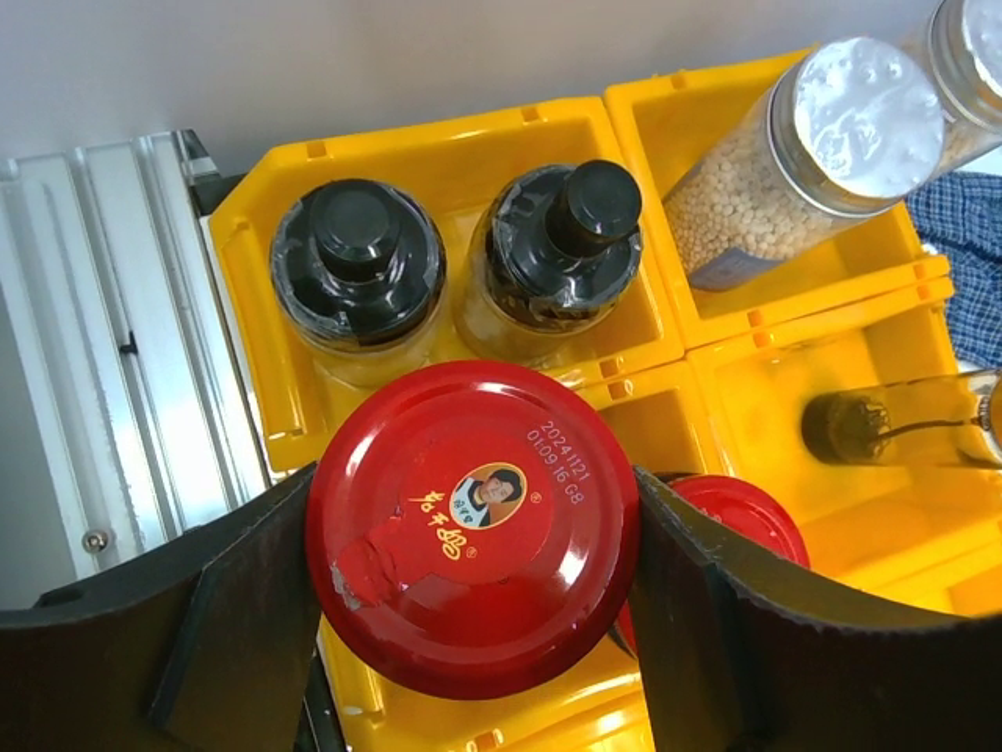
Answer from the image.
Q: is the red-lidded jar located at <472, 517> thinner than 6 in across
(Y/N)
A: Y
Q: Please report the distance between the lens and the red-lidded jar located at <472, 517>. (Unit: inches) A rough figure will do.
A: About 4 in
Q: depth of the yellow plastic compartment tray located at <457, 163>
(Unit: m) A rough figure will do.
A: About 0.26 m
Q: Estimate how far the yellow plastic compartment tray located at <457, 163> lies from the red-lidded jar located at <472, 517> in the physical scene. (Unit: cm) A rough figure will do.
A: About 19 cm
